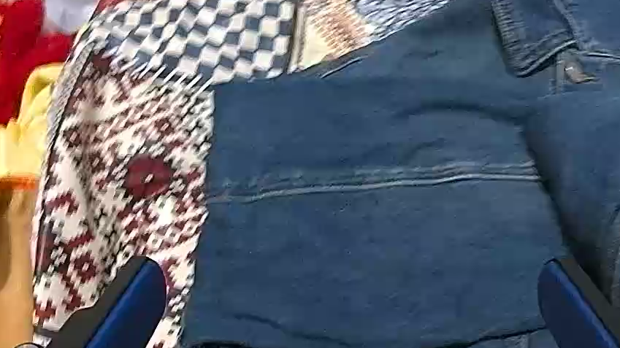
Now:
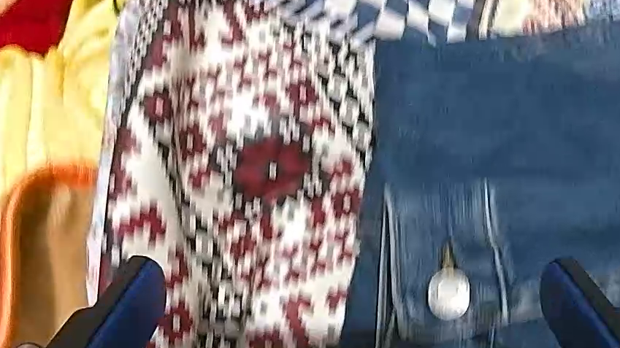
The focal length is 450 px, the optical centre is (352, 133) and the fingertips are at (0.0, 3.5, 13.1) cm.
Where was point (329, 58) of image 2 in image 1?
[184, 104]
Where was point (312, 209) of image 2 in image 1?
[178, 202]
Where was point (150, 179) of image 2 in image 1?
[68, 177]
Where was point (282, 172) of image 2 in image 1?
[155, 178]
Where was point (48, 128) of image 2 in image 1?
[10, 163]
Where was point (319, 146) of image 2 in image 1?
[176, 159]
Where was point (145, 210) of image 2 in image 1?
[64, 194]
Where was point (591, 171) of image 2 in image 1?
[355, 140]
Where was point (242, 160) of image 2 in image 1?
[129, 172]
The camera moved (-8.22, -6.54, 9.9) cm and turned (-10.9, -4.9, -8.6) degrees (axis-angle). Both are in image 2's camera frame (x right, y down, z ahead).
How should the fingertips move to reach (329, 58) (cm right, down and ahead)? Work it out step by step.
Same point in image 1: (184, 104)
Lens distortion: too large to triangulate
Depth ≈ 23.3 cm
Right of the camera = (x − centre x) × depth / focal length = (329 − 352) × 23.3 / 450 = -1.2 cm
Down from the camera = (y − centre y) × depth / focal length = (58 − 133) × 23.3 / 450 = -3.9 cm
From the fingertips = (right, down, depth) − fingertips = (-1.2, -3.9, 23.3) − (0.0, 3.5, 13.1) = (-1.2, -7.4, 10.2) cm
Between the fingers? no
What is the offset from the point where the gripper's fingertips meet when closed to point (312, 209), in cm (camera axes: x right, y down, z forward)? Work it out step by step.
Same point in image 1: (178, 202)
Lens distortion: small
Corrected for the turn = (178, 202) rotated by (10.9, 4.9, 8.6) degrees = (220, 92)
Parallax in y = 92 − 209 = -117 px
Pixels from centre = 92 − 133 = -41 px
Depth = (focal length × move down − pixels from centre × move ahead) / parallax = (450 × (-6.54) − (-41) × 9.9) / (-117) = (-2943 − (-405.9)) / (-117) = -2537.1 / (-117) = 21.7 cm
Right of the camera = (x − centre x) × depth / focal length = (312 − 352) × 21.7 / 450 = -1.9 cm
Down from the camera = (y − centre y) × depth / focal length = (209 − 133) × 21.7 / 450 = 3.7 cm
From the fingertips = (right, down, depth) − fingertips = (-1.9, 3.7, 21.7) − (0.0, 3.5, 13.1) = (-1.9, 0.2, 8.6) cm
Between the fingers? no
